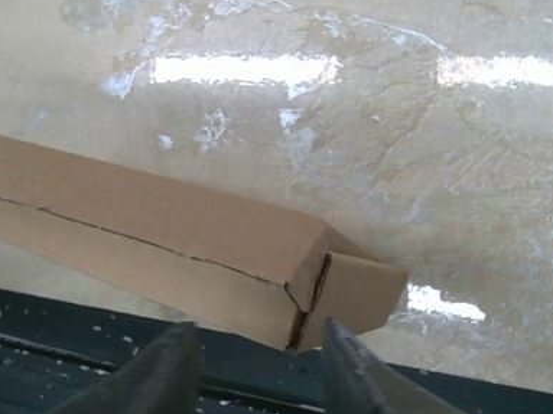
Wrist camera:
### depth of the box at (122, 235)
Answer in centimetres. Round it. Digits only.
18

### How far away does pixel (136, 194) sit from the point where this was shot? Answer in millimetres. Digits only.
191

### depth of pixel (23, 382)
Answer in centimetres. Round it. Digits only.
38

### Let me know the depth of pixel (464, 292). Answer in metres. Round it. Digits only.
0.28

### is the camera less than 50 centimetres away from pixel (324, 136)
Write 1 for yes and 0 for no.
1

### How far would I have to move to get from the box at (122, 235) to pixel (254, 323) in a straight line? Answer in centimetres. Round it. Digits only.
5

